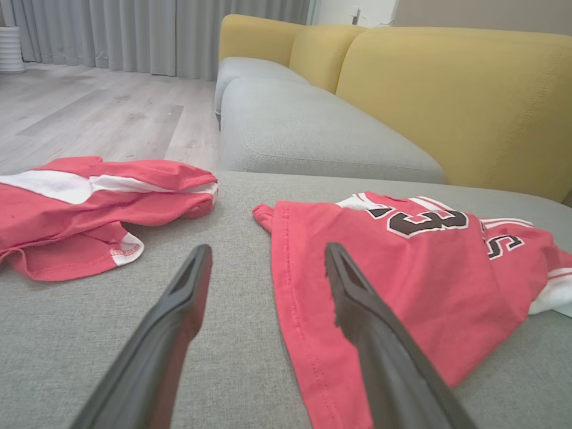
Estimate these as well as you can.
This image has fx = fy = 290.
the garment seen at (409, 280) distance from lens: 8.7 inches
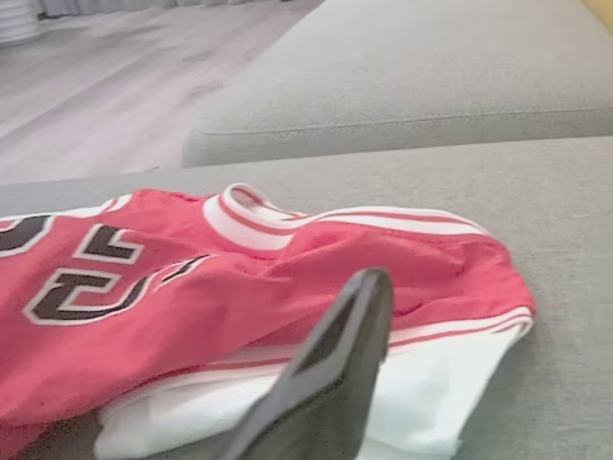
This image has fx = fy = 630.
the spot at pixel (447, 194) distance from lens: 15.0 inches
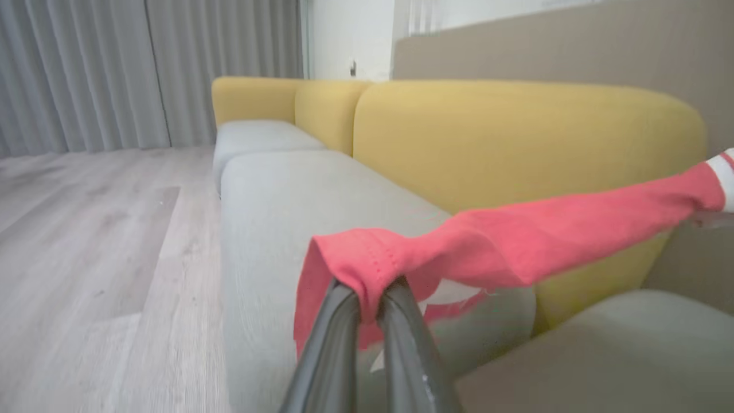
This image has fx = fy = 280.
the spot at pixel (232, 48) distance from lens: 109.1 inches
